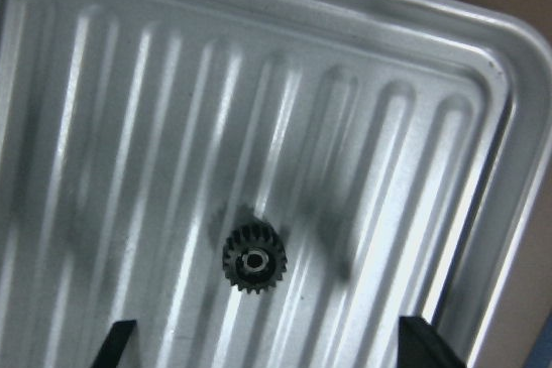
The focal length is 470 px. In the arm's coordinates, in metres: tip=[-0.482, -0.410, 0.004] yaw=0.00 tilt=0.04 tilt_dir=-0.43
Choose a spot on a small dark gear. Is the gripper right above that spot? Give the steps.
Small dark gear: at (254, 262)
Spot straight below the gripper: (262, 319)
Gap right in the image ~ -0.004 m
Gap up in the image ~ 0.025 m
Image right, in the arm's axes = (cos(yaw), sin(yaw)) = (cos(0.00), sin(0.00)) = (1.000, 0.000)
Image up, in the arm's axes = (-sin(yaw), cos(yaw)) = (0.000, 1.000)
Move = gap right * image right + gap up * image up = -0.004 * (1.000, 0.000) + 0.025 * (0.000, 1.000) = (-0.004, 0.025) m
New position = tip + move = (-0.482, -0.410) + (-0.004, 0.025) = (-0.486, -0.385) m
Distance to move = sqrt((-0.004)**2 + 0.025**2) = 0.025 m
Lined up (within 0.02 m)? 0.025 >= 0.02, so no
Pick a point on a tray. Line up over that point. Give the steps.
Tray: at (59, 74)
Spot straight below the gripper: (262, 319)
Gap right in the image ~ -0.066 m
Gap up in the image ~ 0.089 m
Image right, in the arm's axes = (cos(yaw), sin(yaw)) = (cos(0.00), sin(0.00)) = (1.000, 0.000)
Image up, in the arm's axes = (-sin(yaw), cos(yaw)) = (0.000, 1.000)
Move = gap right * image right + gap up * image up = -0.066 * (1.000, 0.000) + 0.089 * (0.000, 1.000) = (-0.066, 0.089) m
New position = tip + move = (-0.482, -0.410) + (-0.066, 0.089) = (-0.548, -0.321) m
Distance to move = sqrt((-0.066)**2 + 0.089**2) = 0.111 m
Already lined up (within 0.02 m)? 0.111 >= 0.02, so no
